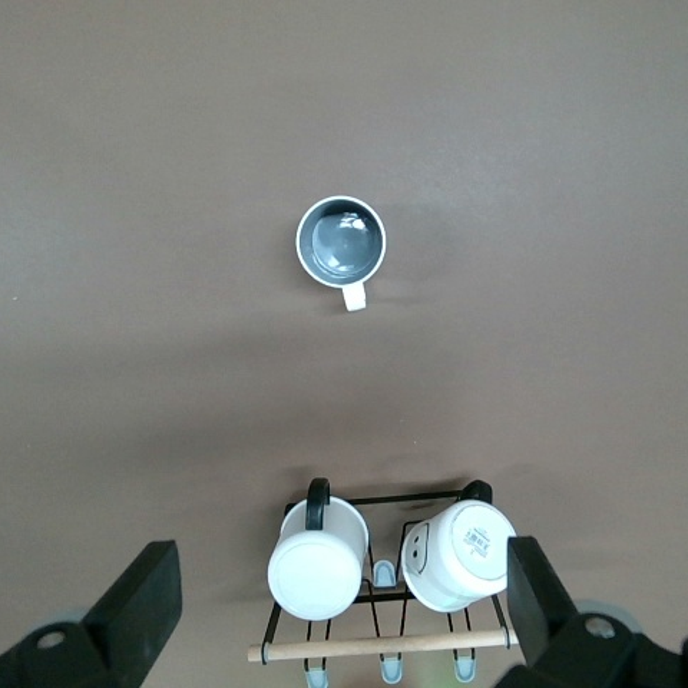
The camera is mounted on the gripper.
Relative to where the gripper currently aims, the cup at (317, 558) lies 4.3 cm left and 16.7 cm down.
For the fingertips to be even with the cup at (317, 558), the arm must advance 31.4 cm.
